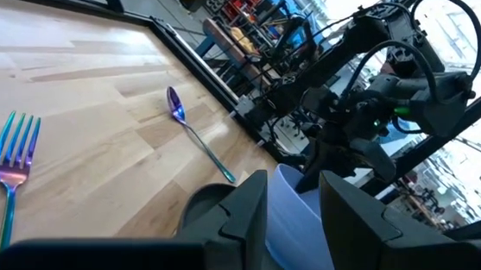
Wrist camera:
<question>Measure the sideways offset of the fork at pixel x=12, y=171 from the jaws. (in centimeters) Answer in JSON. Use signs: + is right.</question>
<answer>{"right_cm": -21.9}</answer>
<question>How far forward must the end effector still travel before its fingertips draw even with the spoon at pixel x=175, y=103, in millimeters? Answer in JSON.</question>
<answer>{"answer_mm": 399}</answer>
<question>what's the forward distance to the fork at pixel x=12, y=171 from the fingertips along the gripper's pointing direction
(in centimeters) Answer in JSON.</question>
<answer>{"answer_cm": 10.2}</answer>
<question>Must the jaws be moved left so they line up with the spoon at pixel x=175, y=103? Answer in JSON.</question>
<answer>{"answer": true}</answer>
